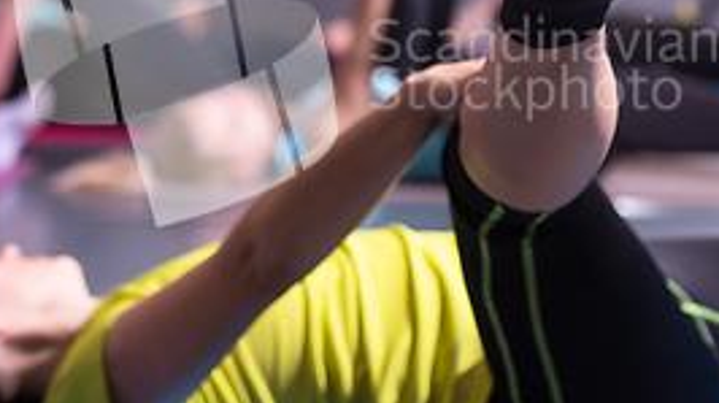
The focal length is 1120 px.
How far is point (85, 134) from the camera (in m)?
2.994
